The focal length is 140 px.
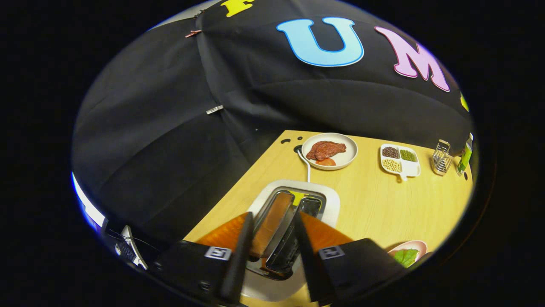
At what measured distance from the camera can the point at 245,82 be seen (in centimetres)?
59.6

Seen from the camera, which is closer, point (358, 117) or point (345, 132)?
point (358, 117)

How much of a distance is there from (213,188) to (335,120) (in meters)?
0.744

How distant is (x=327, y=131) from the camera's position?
594 mm

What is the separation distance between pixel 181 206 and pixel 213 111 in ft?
2.012

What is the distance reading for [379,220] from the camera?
0.214m

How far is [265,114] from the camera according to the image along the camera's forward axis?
67.7 cm

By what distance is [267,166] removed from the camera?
0.472m

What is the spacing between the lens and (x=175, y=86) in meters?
0.463

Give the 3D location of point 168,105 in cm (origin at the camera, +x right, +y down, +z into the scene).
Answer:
(-51.5, -29.3, 46.8)

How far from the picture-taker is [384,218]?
0.696ft

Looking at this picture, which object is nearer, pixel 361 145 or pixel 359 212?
pixel 359 212

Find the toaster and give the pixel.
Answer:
(330, 200)

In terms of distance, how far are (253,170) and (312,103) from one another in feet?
1.283

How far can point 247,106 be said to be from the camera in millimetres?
678

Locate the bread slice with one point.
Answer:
(272, 224)

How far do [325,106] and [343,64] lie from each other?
22.6 centimetres

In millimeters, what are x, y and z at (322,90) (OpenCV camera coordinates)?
(181, -310, 469)
